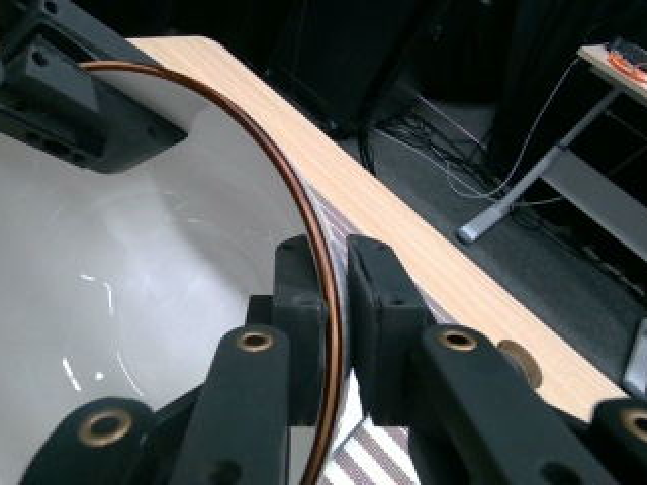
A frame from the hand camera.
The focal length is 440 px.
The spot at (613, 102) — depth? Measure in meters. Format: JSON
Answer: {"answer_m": 1.634}
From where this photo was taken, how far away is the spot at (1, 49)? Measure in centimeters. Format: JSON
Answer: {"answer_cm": 9.0}
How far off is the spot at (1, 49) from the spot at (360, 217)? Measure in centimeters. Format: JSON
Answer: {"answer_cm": 39.2}
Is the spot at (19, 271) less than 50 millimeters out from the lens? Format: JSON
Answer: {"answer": false}
